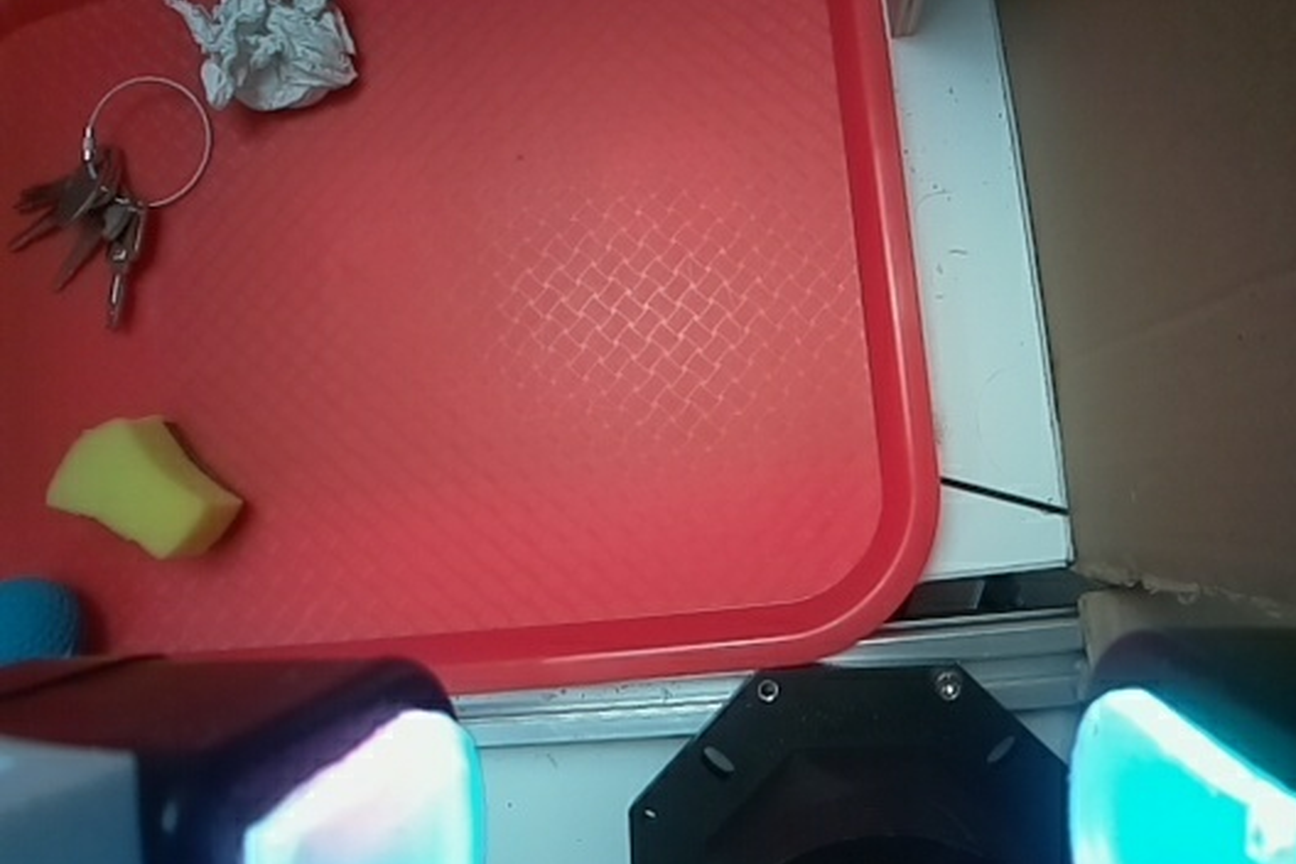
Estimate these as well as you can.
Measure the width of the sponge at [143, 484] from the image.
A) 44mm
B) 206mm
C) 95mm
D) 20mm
A
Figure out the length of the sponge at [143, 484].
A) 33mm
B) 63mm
B
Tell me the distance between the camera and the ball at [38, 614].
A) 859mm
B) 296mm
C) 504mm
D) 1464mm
B
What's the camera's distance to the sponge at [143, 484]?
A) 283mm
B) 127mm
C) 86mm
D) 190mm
A
